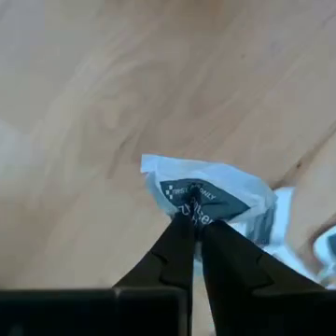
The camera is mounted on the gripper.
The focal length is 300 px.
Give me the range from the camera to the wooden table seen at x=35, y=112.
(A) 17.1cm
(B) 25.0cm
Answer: A
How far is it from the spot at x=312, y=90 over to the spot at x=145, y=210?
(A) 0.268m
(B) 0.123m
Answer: B
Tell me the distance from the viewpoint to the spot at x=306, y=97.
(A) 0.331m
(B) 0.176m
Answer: B
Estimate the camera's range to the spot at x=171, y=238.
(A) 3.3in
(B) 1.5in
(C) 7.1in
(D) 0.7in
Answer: A
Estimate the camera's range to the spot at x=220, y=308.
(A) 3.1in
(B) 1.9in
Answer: A
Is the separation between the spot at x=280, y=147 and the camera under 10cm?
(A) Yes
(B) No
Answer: B
